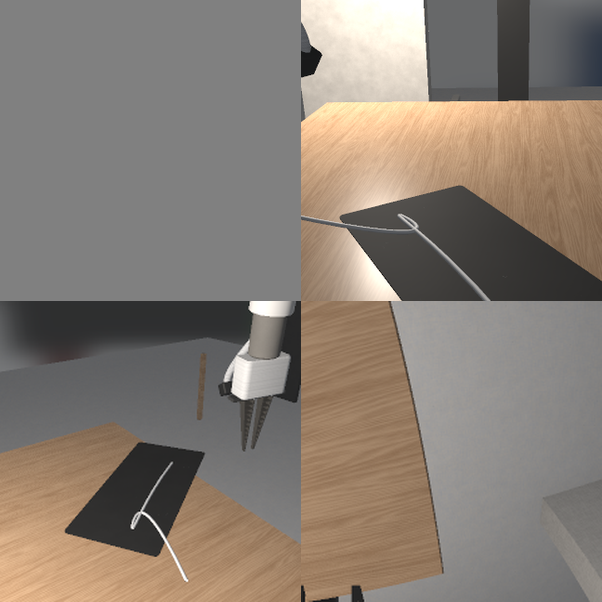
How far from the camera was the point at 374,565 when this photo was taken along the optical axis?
34.3 centimetres

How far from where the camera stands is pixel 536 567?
178.6cm

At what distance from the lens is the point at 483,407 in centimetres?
123.7

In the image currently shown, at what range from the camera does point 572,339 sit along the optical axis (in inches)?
47.79

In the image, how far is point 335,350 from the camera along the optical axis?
234 mm

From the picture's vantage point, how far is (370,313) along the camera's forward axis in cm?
23.0

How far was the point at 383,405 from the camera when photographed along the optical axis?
0.265 m

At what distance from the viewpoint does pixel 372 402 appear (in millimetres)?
262
